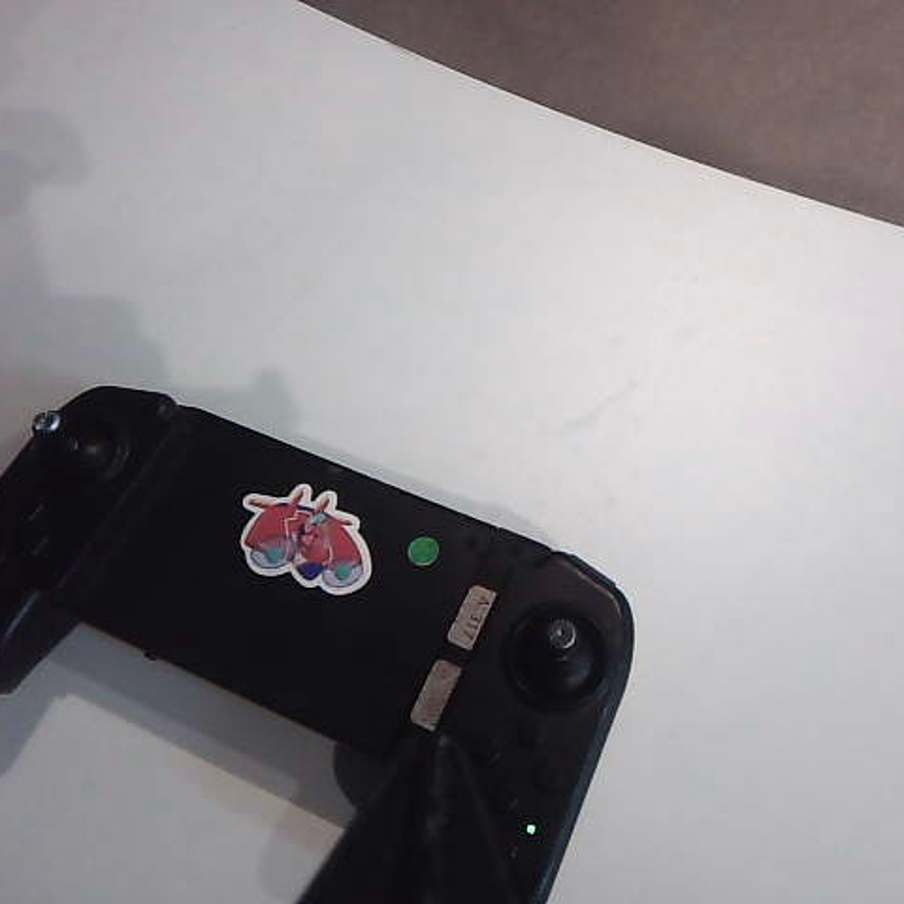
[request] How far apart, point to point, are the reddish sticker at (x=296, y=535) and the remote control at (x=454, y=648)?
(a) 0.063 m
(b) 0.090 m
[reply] a
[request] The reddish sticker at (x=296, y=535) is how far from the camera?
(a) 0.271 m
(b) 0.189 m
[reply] a
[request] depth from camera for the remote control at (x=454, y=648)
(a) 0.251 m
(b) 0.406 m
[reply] a
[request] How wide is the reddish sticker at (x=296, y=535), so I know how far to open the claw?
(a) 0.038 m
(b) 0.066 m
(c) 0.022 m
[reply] a
